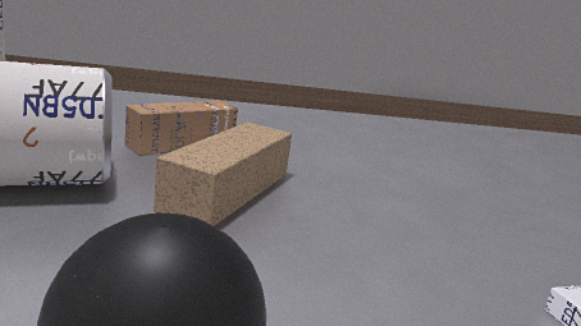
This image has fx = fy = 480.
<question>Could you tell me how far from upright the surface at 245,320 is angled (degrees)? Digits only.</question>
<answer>27</answer>
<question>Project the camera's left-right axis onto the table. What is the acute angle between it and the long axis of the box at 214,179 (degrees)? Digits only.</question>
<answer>67</answer>
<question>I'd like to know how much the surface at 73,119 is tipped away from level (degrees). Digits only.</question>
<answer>68</answer>
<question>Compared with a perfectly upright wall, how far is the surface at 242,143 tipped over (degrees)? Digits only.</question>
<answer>90</answer>
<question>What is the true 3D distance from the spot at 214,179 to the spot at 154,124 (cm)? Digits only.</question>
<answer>12.8</answer>
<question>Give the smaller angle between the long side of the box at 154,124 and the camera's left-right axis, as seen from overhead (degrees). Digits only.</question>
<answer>41</answer>
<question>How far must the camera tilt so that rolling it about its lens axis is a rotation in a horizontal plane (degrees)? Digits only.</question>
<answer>71</answer>
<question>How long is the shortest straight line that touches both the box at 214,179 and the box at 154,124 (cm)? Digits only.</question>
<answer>4.1</answer>
